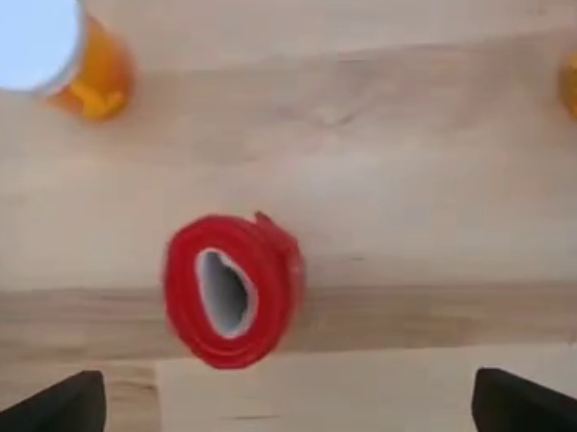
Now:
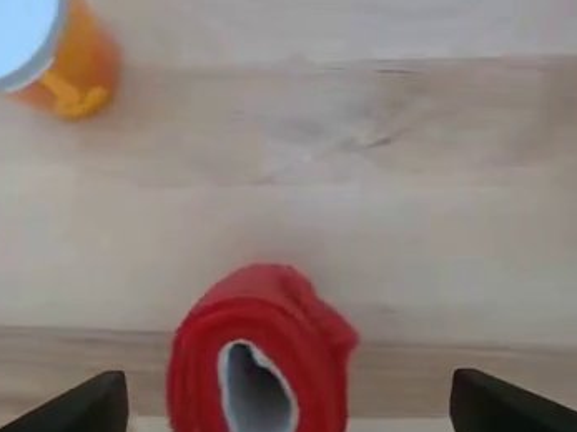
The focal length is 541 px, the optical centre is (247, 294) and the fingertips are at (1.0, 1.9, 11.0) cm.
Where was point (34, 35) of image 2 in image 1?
[65, 52]
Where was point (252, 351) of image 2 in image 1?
[220, 256]
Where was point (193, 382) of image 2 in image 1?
[180, 282]
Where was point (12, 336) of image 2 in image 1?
[58, 298]
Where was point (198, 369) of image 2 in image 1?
[183, 272]
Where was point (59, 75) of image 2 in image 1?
[84, 82]
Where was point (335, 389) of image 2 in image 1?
[281, 282]
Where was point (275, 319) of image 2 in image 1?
[234, 231]
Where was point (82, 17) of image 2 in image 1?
[99, 30]
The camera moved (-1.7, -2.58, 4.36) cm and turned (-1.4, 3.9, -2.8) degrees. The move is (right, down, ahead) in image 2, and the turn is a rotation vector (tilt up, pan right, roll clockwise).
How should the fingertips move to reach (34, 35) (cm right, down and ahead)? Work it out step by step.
Same point in image 1: (65, 52)
Lens distortion: small, but the point shifts too little to triangulate reliably
Estimated depth ~ 12.4 cm
Right of the camera = (x - centre x) * depth / focal length = (34 - 247) * 12.4 / 541 = -4.9 cm
Down from the camera = (y - centre y) * depth / focal length = (35 - 294) * 12.4 / 541 = -5.9 cm
Offset = (right, down, depth) - fingertips = (-4.9, -5.9, 12.4) - (1.0, 1.9, 11.0) = (-5.9, -7.8, 1.4) cm
Between the fingers? no
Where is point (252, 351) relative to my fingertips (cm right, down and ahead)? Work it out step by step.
Same point in image 1: (220, 256)
Lens distortion: small
With the camera's turn undone = (220, 256) rotated by (1.4, -3.9, 2.8) degrees = (185, 240)
Disparity in y = 240 - 351 = -111 px
Pixels from centre = 240 - 294 = -54 px
Depth = (focal length * move down - pixels from centre * move ahead) / disparity = (541 * (-2.58) - (-54) * 4.36) / (-111) = (-1395.78 - (-235.44)) / (-111) = -1160.34 / (-111) = 10.5 cm
Right of the camera = (x - centre x) * depth / focal length = (252 - 247) * 10.5 / 541 = 0.1 cm
Down from the camera = (y - centre y) * depth / focal length = (351 - 294) * 10.5 / 541 = 1.1 cm
Offset = (right, down, depth) - fingertips = (0.1, 1.1, 10.5) - (1.0, 1.9, 11.0) = (-0.9, -0.8, -0.5) cm
Between the fingers? yes
